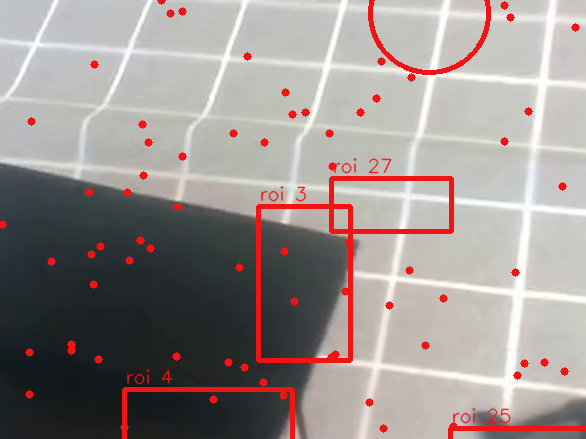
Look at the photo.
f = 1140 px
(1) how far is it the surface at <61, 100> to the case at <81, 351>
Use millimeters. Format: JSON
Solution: {"value_mm": 173}
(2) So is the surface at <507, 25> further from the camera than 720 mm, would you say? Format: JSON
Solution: {"value": false}
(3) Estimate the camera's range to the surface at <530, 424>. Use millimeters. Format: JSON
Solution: {"value_mm": 411}
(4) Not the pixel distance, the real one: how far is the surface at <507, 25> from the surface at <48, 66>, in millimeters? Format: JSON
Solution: {"value_mm": 221}
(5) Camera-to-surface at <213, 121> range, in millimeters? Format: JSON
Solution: {"value_mm": 519}
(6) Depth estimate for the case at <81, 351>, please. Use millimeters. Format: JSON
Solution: {"value_mm": 404}
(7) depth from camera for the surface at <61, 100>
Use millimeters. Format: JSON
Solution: {"value_mm": 539}
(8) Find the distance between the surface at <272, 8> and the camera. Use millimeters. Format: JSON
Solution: {"value_mm": 561}
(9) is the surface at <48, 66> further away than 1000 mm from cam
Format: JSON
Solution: {"value": false}
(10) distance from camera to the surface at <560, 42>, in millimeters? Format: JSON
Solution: {"value_mm": 523}
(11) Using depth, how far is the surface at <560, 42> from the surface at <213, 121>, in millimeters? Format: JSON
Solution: {"value_mm": 163}
